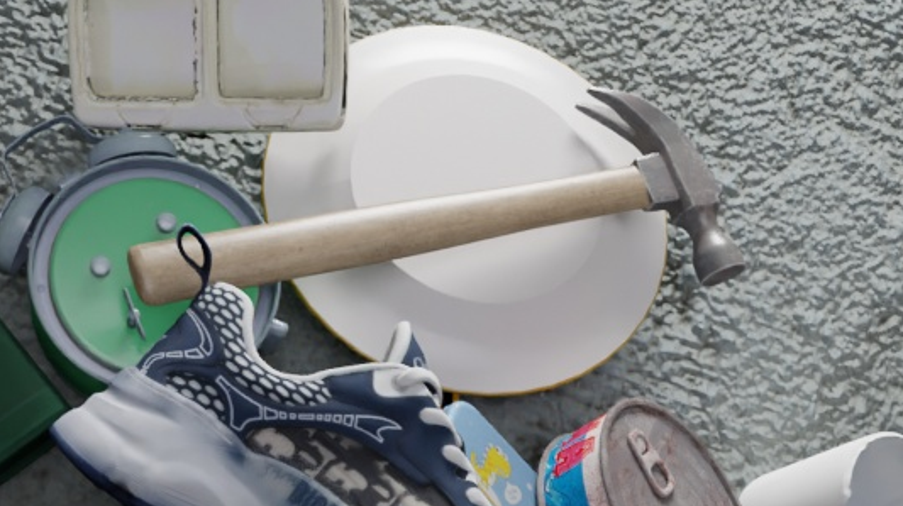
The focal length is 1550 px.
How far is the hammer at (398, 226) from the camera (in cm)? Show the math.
Opposite edges: (126, 253), (729, 234)
Physical span across the view: about 30.9 cm
Span in pixels = sqrt((729 - 126)^2 + (253 - 234)^2) = 603 px
Distance from the camera = focal length * physical span / span in pixels = 1550 * 30.9 / 603 = 79.4 cm
